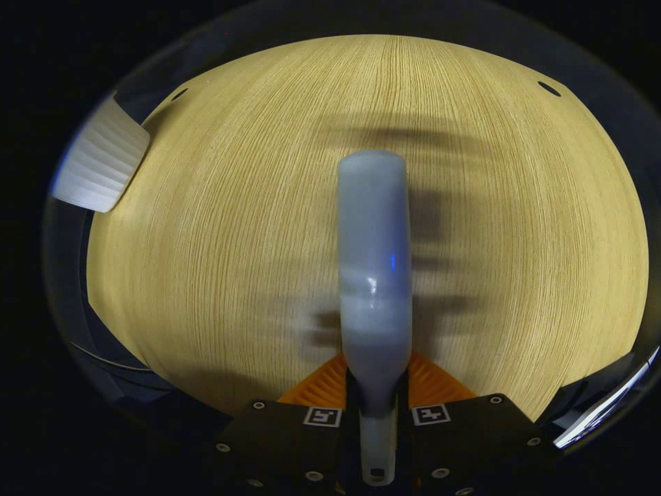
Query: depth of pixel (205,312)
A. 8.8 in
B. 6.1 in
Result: B. 6.1 in
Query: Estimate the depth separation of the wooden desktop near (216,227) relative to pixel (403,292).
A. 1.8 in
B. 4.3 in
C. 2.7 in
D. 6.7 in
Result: C. 2.7 in
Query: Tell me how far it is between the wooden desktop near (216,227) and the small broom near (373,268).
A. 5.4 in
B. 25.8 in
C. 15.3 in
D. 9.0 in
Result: A. 5.4 in
